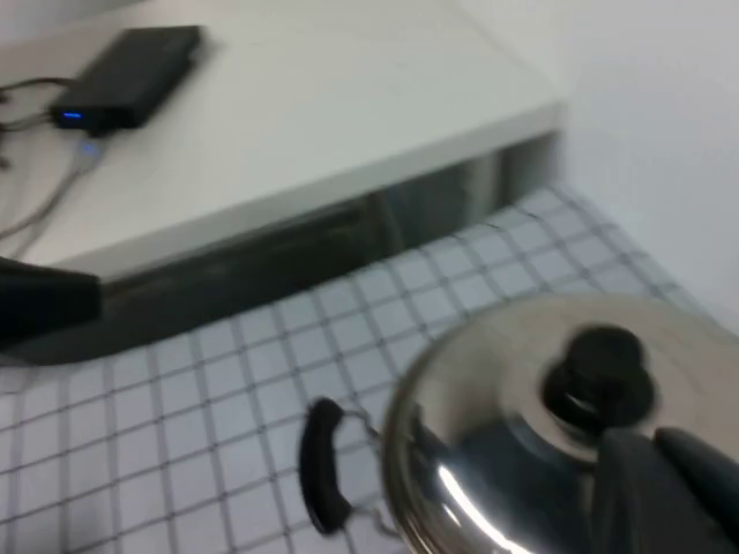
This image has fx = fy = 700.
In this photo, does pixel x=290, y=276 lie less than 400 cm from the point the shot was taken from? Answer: yes
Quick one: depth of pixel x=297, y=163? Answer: 72.3 cm
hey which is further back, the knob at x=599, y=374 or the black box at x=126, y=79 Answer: the black box
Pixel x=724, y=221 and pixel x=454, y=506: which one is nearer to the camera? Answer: pixel x=454, y=506
